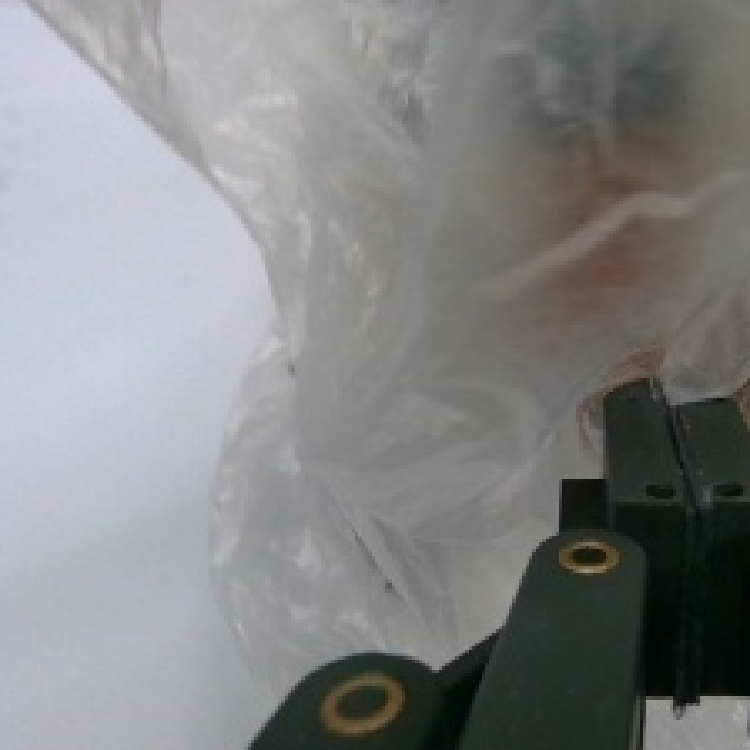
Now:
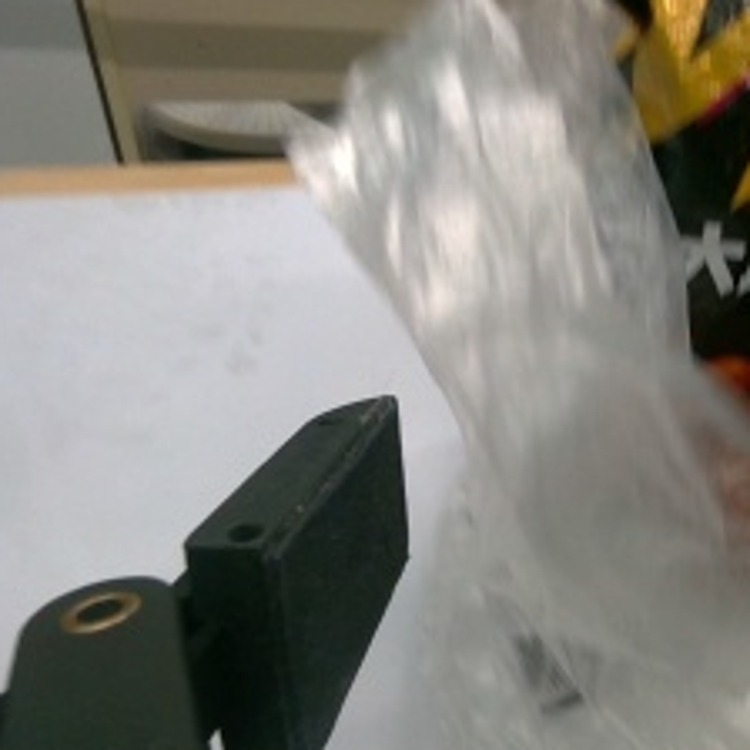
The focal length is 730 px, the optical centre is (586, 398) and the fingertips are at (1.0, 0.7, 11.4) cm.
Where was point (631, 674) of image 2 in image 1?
[473, 562]
